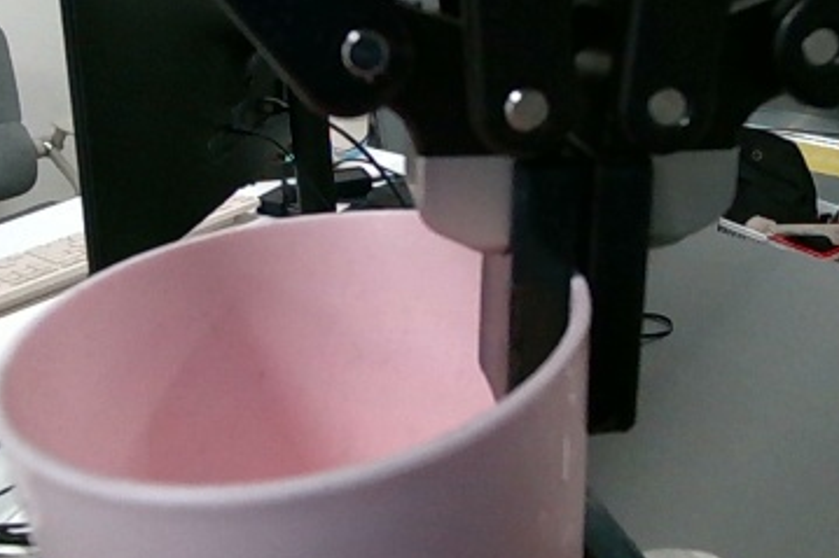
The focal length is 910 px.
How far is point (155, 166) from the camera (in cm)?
80.4
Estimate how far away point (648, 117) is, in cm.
10.9
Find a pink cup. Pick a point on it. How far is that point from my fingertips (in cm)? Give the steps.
Where the fingertips would meet: pixel (362, 529), depth: about 16.4 cm
Pink cup: pixel (304, 538), depth: about 7.7 cm
Forward = object depth - fingertip depth = 7.7 - 16.4 = -8.7 cm
Right of the fingertips: about 0.1 cm
Down from the fingertips: about -3.2 cm
Straight-line distance = sqrt(forward^2 + right^2 + down^2) = sqrt((-8.7)^2 + 0.1^2 + (-3.2)^2) = 9.3 cm
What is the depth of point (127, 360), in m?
0.121
